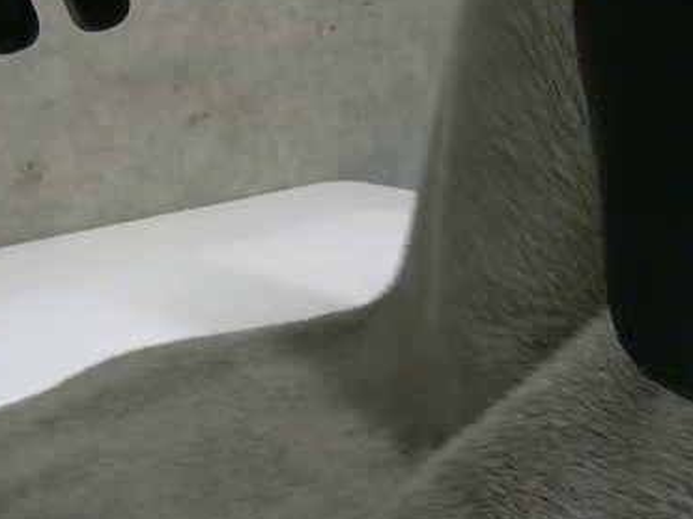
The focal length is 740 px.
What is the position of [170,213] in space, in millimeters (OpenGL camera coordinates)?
(-208, 54, -857)

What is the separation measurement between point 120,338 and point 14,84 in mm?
351

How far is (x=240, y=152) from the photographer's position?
911mm

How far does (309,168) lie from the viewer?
1.000 metres

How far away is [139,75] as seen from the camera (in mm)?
791

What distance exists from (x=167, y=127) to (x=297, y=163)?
0.689 ft

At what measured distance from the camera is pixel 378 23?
1.036m

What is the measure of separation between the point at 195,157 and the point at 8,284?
1.020ft

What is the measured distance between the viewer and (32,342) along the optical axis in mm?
493

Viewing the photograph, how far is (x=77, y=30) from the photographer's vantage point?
73.1cm

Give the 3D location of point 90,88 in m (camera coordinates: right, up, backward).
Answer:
(-0.271, 0.181, -0.755)

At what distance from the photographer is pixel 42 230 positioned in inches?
29.48

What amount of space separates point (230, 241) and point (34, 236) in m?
0.210

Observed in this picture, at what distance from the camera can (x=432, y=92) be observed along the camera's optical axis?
45.38 inches

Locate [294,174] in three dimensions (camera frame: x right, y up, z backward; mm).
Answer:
(-71, 115, -983)

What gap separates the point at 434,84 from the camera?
3.780ft
